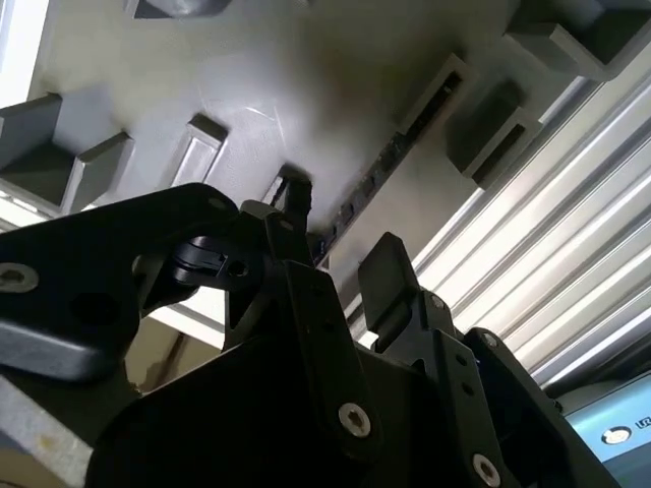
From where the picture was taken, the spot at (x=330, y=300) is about 89 millimeters away.
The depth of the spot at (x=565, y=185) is 210 millimeters.
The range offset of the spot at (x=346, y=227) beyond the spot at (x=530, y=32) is 43 millimeters.
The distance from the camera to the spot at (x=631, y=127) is 194 millimeters.
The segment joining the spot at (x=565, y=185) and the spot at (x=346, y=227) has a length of 119 millimeters.
